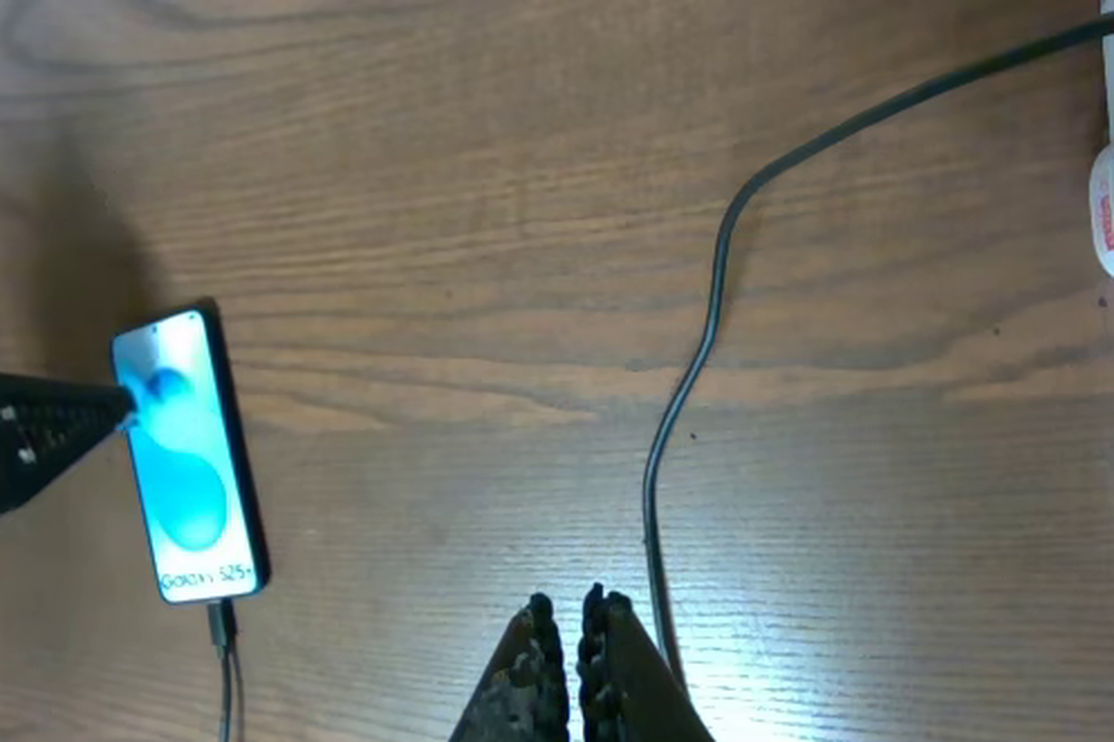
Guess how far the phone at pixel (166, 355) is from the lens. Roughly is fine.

39 centimeters

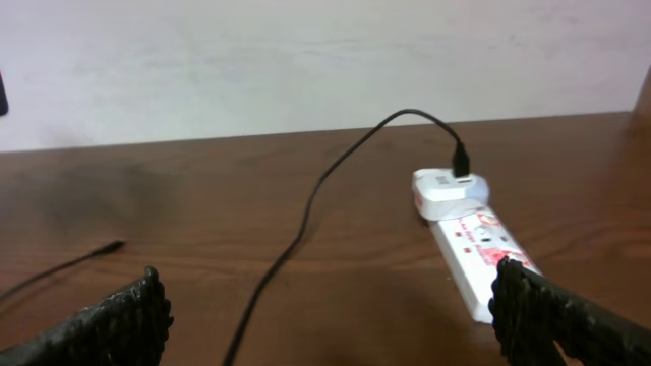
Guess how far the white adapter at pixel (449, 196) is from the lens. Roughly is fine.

32 centimeters

